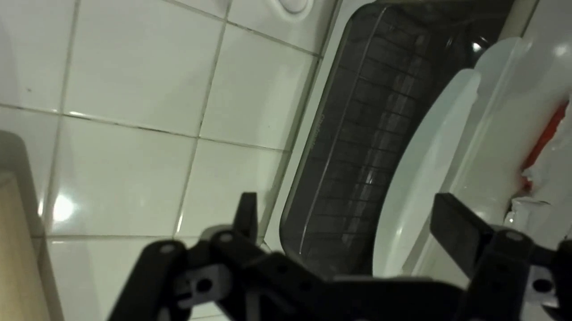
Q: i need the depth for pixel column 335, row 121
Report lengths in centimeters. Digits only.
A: 33.3
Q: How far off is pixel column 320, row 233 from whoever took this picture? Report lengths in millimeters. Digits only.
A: 387
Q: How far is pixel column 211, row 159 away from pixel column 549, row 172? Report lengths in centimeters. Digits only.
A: 28.9
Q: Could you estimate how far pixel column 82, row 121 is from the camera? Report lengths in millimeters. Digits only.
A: 275
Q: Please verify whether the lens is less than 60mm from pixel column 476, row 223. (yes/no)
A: No
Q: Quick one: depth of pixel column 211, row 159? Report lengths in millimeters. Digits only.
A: 342
